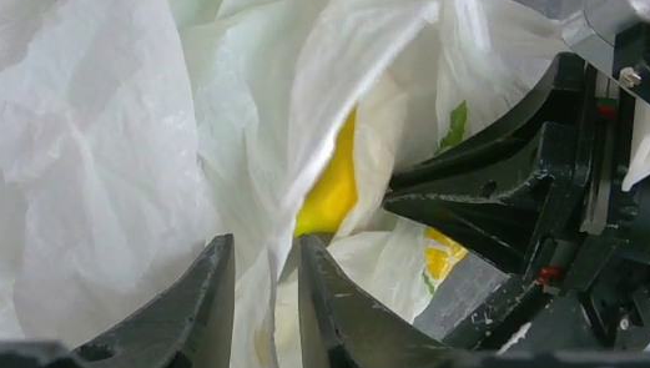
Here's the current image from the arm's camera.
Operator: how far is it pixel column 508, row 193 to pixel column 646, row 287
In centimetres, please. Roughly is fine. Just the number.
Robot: 28
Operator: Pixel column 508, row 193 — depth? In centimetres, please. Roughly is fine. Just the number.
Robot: 23
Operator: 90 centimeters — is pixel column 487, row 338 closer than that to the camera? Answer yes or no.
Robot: yes
